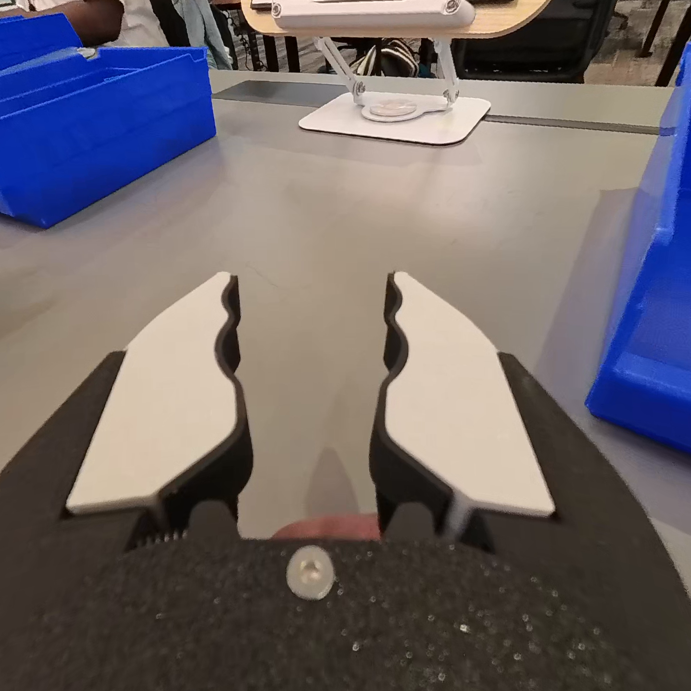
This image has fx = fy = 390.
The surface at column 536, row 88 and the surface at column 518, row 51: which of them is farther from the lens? surface at column 518, row 51
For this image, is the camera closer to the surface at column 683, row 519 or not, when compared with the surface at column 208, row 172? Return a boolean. true
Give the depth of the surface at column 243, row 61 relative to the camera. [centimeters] 338
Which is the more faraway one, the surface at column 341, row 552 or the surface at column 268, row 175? surface at column 268, row 175
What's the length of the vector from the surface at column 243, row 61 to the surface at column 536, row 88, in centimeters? 392
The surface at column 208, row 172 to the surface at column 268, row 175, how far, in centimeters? 8
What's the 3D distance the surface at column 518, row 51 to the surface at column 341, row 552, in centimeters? 199
